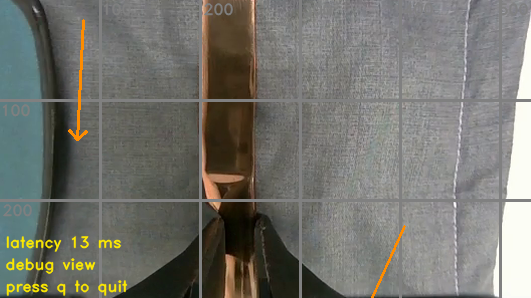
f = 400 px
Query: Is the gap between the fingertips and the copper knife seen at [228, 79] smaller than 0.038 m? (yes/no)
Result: No
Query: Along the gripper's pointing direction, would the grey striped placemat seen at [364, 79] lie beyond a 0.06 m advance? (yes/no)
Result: No
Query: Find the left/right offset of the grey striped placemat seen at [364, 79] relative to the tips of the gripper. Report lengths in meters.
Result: Right by 0.043 m
